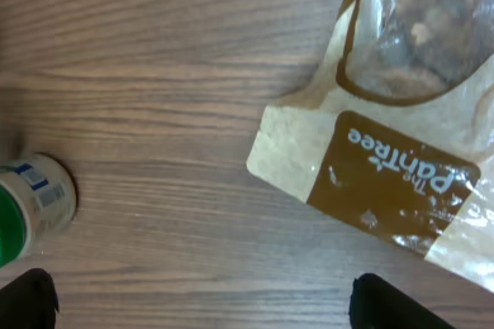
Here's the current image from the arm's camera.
Query: am I lined up on the packet located at <432, 142> to within 50 mm
Result: Nope.
Query: Say how far the tool tip is from the barcode label located at <52, 194>.
Result: Approximately 246 mm.
Query: Is the packet located at <432, 142> still farther away than 260 mm along the line the tool tip is pointing?
Result: Nope.
